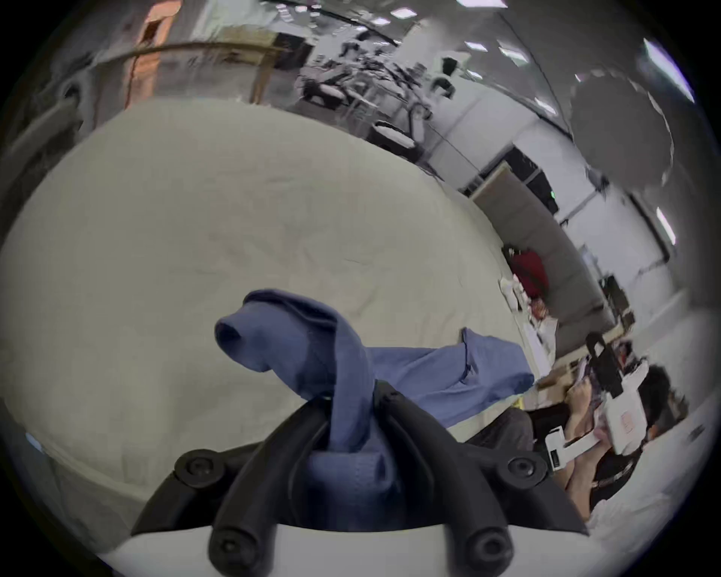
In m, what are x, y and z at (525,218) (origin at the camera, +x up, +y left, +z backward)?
(0.384, -0.901, -0.899)

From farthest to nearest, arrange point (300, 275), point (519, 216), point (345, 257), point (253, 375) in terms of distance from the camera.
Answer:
1. point (519, 216)
2. point (345, 257)
3. point (300, 275)
4. point (253, 375)

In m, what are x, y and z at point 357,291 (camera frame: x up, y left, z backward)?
(-0.003, 0.006, -0.333)

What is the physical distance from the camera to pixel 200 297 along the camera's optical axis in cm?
21.0

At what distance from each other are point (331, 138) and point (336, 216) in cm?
49.9

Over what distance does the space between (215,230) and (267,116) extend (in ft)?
2.06

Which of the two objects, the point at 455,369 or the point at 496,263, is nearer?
the point at 455,369

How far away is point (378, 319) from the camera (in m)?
0.32

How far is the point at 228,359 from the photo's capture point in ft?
0.64

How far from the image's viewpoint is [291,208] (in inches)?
14.15

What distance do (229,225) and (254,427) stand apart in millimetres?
277

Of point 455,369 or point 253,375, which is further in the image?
point 455,369

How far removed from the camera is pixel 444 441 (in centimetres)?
5.7

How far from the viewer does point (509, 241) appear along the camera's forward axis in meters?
0.99

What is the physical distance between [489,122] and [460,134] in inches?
19.48

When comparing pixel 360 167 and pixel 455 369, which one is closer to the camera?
pixel 455 369

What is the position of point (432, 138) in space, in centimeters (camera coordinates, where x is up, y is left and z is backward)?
(246.7, -117.9, -281.6)

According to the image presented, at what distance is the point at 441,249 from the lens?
566mm

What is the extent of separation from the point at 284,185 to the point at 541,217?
1198 mm

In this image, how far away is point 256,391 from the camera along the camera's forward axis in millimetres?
193

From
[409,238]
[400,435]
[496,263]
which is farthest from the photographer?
[496,263]

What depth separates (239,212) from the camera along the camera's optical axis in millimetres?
299

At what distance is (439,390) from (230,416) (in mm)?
276
